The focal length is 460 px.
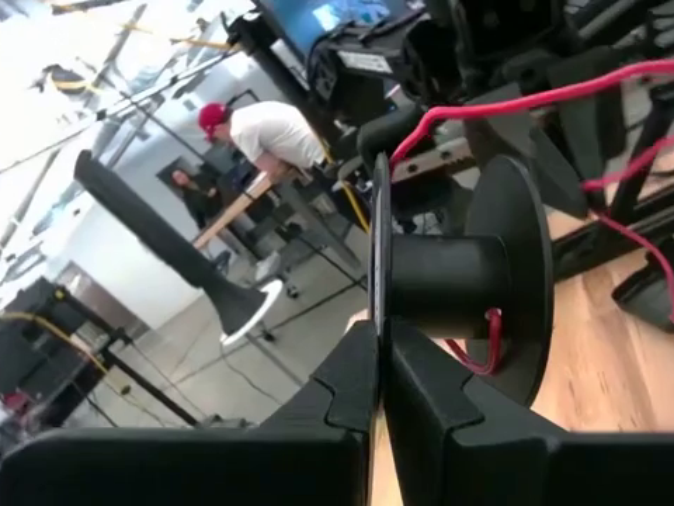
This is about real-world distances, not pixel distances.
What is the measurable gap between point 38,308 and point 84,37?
2585 mm

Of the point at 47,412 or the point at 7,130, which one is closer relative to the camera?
the point at 47,412

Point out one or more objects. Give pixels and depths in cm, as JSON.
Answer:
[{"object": "reel", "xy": [451, 274], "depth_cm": 12.6}]

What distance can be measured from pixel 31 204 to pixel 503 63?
5.223 m

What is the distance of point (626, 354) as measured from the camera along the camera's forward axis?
464mm

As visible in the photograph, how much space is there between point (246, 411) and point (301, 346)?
1.743ft

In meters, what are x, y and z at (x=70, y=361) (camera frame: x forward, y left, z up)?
(2.418, 1.418, -0.581)

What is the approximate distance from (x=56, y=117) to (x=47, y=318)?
230.8 centimetres

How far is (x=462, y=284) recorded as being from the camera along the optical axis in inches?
4.97

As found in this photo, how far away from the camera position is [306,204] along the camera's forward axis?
294.7 cm

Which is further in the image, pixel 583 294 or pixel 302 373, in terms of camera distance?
pixel 302 373

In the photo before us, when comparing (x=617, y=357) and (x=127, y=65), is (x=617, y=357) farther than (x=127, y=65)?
No

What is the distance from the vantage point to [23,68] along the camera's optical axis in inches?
137.20

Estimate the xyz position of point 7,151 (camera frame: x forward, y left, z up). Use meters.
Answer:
(3.606, 2.608, 0.805)

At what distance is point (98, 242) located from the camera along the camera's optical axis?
190.14 inches

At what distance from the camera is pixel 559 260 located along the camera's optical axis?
61.9cm

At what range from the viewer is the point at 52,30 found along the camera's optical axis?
3.480 meters

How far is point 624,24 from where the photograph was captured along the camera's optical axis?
2.608 ft
